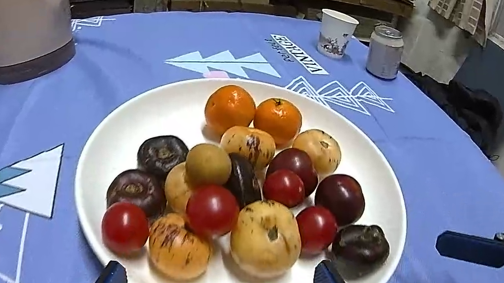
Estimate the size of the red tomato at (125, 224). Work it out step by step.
True size ~ 3.0 cm
Opposite edges: (125, 202), (125, 254)
Size in the image = 254 - 202 = 52 px
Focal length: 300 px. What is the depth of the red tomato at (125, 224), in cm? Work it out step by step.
Depth = focal length * true size / size in the image = 300 * 3.0 / 52 = 17.3 cm
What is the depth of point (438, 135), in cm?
37.2
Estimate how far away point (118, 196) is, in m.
0.195
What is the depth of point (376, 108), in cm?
39.3
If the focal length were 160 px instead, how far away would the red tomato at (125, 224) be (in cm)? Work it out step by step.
Depth = focal length * true size / size in the image = 160 * 3.0 / 52 = 9.2 cm
